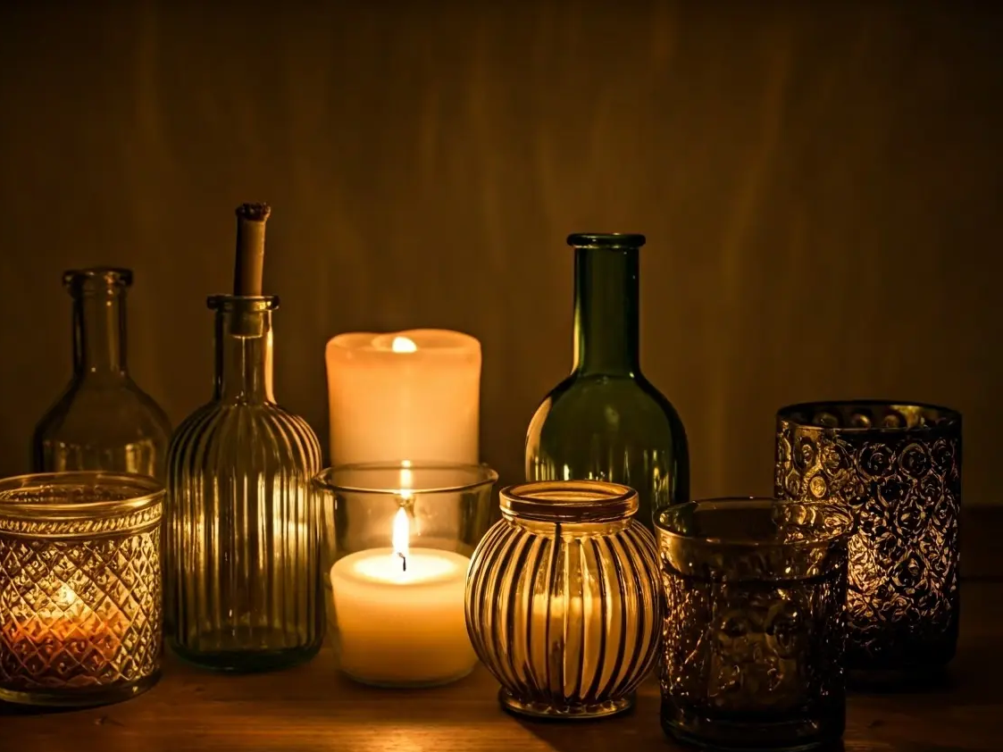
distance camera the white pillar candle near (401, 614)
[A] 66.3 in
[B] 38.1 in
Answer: [B]
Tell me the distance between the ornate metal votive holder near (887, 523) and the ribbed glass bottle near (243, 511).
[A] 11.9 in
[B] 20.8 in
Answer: [A]
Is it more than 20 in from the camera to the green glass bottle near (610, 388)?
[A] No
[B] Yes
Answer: [B]
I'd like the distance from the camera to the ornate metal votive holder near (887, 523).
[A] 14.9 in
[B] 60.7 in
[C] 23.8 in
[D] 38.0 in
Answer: [D]
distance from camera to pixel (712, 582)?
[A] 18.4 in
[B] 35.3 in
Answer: [B]
